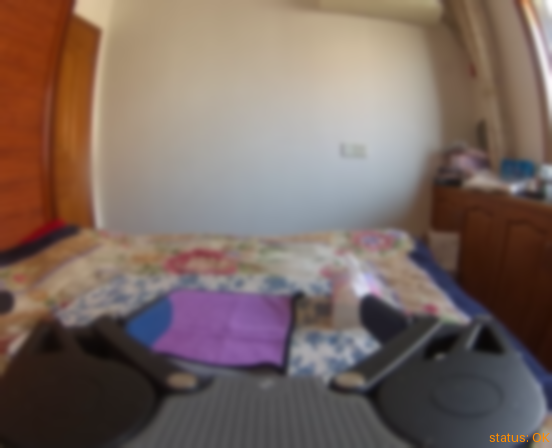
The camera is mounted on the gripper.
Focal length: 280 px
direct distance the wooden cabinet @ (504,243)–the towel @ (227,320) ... 1.223 metres
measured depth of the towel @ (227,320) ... 0.488 metres
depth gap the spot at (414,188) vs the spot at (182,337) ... 1.343 metres
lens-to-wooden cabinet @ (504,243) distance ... 0.975 metres
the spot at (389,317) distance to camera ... 0.098 metres
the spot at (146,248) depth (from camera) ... 1.008 metres
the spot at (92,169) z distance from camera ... 1.814 metres
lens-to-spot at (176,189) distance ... 1.869 metres
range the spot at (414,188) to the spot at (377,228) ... 0.376 metres
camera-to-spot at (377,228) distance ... 1.829 metres
